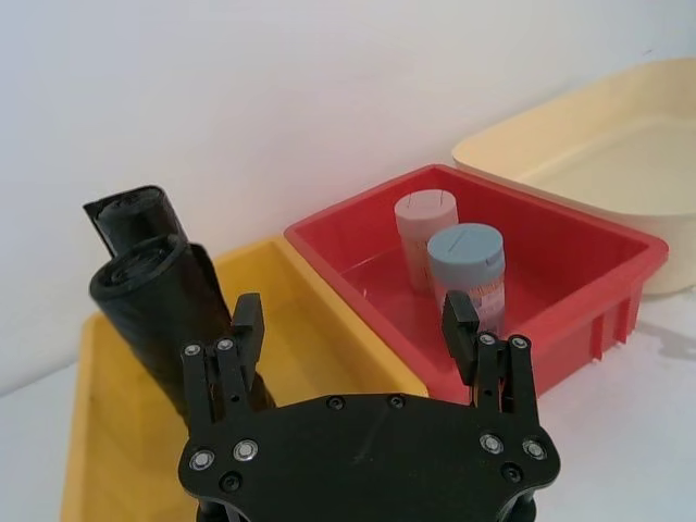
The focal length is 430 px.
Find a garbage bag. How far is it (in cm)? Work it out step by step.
Pixel: (151, 303)
Endpoints: (134, 350), (214, 290)
Size in the image = sqrt((214 - 134)^2 + (350 - 290)^2) = 100 px
Real size: about 4.4 cm
Distance = focal length * real size / size in the image = 430 * 4.4 / 100 = 18.9 cm
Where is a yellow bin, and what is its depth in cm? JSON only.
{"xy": [108, 435], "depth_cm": 26.9}
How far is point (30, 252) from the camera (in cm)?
37.9
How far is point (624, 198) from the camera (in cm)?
43.1
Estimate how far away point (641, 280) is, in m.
0.243
